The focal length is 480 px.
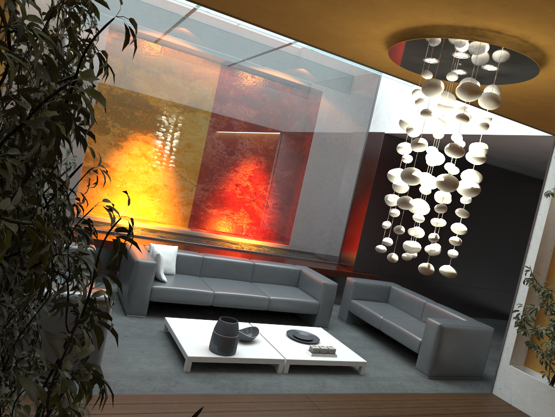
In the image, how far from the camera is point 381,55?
378cm

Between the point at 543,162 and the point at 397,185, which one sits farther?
the point at 543,162

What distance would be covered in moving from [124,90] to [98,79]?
6201 mm

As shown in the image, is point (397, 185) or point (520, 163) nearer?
point (397, 185)

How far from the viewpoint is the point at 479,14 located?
2652mm

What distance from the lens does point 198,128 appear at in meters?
7.22

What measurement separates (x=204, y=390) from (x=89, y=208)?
368cm

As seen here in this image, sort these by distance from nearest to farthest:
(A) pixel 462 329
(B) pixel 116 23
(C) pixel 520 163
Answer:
(A) pixel 462 329 < (B) pixel 116 23 < (C) pixel 520 163

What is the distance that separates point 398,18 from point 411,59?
1.93 ft

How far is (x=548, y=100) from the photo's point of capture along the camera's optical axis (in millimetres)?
4029

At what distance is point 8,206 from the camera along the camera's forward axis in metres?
0.89

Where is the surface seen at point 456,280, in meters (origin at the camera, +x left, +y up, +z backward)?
(-3.46, -1.39, -9.28)

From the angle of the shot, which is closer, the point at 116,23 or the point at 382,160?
the point at 116,23

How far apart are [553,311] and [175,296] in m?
4.23

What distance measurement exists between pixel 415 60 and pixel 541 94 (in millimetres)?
1218

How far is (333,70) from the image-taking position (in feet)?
26.3

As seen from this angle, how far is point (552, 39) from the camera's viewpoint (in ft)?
9.10

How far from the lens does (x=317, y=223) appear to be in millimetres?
8342

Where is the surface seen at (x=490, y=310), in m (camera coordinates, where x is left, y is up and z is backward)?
(-4.35, -2.09, -9.82)

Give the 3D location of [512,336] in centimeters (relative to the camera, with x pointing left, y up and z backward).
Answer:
(-264, -143, -540)

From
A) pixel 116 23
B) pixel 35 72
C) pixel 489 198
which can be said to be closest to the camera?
pixel 35 72

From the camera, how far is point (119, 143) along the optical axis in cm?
678

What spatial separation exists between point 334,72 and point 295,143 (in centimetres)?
137
